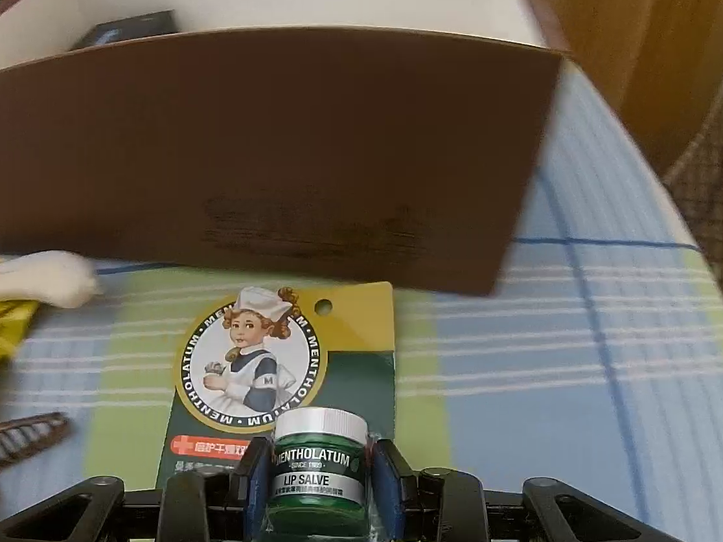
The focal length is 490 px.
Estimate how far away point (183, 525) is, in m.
0.07
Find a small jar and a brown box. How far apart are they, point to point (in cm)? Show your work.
Small jar: pixel (321, 478), depth ~ 12.3 cm
Brown box: pixel (346, 110), depth ~ 13.4 cm
Gap across the image ~ 10.5 cm
Depth gap = 13.4 - 12.3 = 1.1 cm
Total distance = sqrt(gap across the image**2 + depth gap**2) = sqrt(10.5**2 + 1.1**2) = 10.6 cm
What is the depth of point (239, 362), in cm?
19.1
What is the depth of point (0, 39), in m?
0.24
